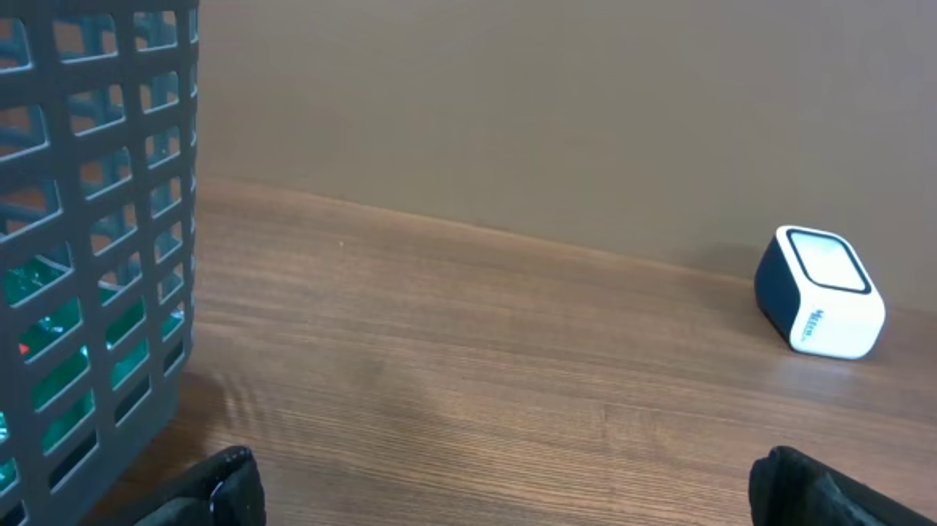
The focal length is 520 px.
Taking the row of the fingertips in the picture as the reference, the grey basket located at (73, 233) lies above it.
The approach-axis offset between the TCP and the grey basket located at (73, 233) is 10 centimetres.
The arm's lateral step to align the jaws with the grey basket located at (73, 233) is 15 centimetres to the left.
